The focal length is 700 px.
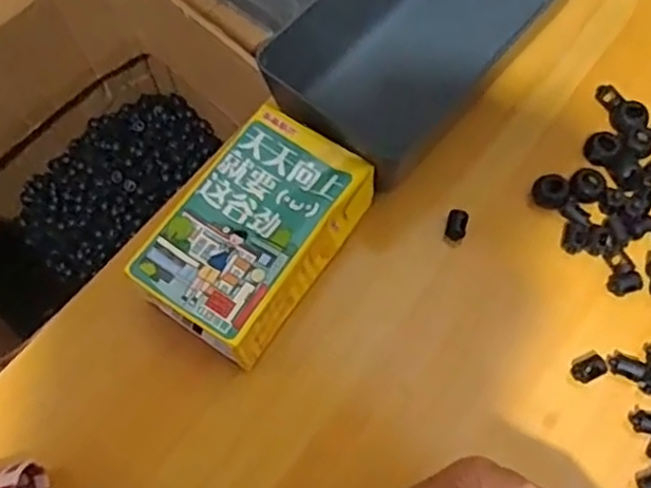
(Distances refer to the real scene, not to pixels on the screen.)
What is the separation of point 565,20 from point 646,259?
0.152m

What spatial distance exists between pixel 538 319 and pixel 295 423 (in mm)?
125

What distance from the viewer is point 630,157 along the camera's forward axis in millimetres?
357

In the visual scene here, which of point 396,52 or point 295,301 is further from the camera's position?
point 396,52

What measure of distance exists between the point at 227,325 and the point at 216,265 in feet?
0.093

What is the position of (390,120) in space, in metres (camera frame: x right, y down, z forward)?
(0.037, -0.070, 0.398)

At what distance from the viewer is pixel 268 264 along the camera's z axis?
0.983 ft

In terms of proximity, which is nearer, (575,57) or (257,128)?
(257,128)

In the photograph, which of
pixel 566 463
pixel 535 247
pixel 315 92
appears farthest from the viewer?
pixel 315 92

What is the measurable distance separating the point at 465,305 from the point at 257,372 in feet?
0.344

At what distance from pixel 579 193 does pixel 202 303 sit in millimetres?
194

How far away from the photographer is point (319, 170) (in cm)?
32.3

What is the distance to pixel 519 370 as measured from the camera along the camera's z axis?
32.4 centimetres

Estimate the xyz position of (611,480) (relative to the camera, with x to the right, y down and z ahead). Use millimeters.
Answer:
(125, 103, 305)

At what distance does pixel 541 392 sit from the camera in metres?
0.319

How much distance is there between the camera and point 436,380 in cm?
32.4

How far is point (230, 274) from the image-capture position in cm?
29.9

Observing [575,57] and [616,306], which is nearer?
[616,306]

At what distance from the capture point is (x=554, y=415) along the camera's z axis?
0.315m

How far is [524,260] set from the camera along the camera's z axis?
1.134 ft

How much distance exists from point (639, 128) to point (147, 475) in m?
0.299

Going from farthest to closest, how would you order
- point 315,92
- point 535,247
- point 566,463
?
point 315,92
point 535,247
point 566,463

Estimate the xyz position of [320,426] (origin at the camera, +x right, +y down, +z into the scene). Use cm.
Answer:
(-0.2, 8.3, 31.6)
